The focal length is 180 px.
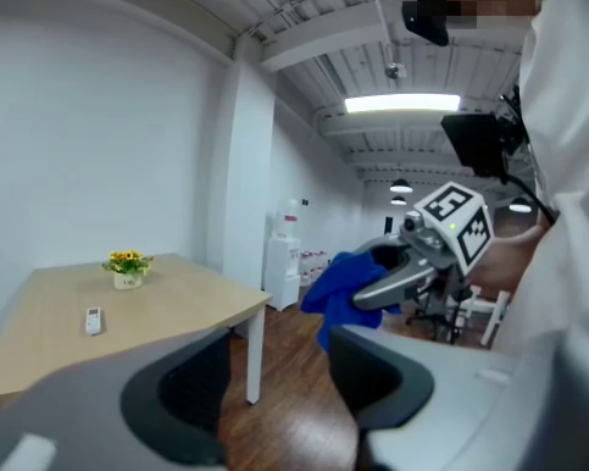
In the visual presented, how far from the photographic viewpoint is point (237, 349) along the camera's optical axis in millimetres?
1295

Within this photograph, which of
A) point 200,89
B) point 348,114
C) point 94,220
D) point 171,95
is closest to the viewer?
point 94,220

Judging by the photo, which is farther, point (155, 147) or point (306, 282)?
point (306, 282)

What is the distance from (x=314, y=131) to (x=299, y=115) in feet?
1.36

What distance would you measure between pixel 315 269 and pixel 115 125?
288.5cm

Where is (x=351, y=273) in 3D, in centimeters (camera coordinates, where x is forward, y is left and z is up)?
(21.7, -6.9, -4.5)

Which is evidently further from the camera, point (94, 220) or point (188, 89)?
point (188, 89)

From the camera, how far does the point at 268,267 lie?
2.04 metres

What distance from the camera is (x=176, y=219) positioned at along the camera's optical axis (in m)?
1.25

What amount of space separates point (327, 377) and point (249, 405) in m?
0.57

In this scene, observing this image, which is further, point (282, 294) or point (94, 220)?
point (282, 294)

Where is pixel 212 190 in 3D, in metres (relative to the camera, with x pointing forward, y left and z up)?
(1.439, 0.688, 0.385)

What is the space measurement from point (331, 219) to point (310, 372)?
9.820 feet

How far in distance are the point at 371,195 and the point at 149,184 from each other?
5096 mm

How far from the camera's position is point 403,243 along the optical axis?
245 millimetres

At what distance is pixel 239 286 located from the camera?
846 millimetres

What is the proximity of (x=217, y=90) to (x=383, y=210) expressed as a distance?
471.7 centimetres

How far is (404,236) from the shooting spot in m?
0.25

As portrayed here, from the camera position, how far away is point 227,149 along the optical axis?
133.1cm

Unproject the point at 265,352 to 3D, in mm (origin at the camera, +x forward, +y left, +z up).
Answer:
(1320, 211, -941)

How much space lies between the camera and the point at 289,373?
1.13 meters

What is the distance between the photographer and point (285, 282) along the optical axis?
1.97 metres

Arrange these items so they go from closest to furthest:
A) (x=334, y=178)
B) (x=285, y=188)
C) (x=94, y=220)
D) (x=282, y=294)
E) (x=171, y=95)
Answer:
(x=94, y=220), (x=171, y=95), (x=282, y=294), (x=285, y=188), (x=334, y=178)
